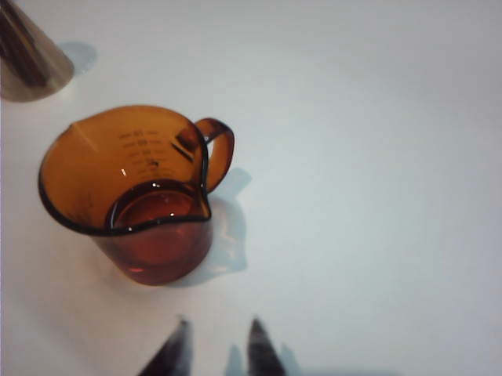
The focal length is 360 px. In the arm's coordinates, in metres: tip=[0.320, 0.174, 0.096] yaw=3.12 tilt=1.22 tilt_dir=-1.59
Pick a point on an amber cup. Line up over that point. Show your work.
Amber cup: at (128, 176)
Going straight down, the gripper lands at: (232, 373)
Gap right in the picture ≈ -0.052 m
Gap up in the picture ≈ 0.074 m
Picture right, in the arm's axes = (cos(yaw), sin(yaw)) = (cos(3.12), sin(3.12)) = (-1.000, 0.022)
Picture up, in the arm's axes = (-sin(yaw), cos(yaw)) = (-0.022, -1.000)
Move = gap right * picture right + gap up * picture up = -0.052 * (-1.000, 0.022) + 0.074 * (-0.022, -1.000) = (0.050, -0.075) m
Target = tip + move = (0.320, 0.174) + (0.050, -0.075) = (0.370, 0.099) m
Distance to move = sqrt(0.050^2 + (-0.075)^2) = 0.090 m
Lined up already (within 0.02 m)? 0.090 >= 0.02, so no
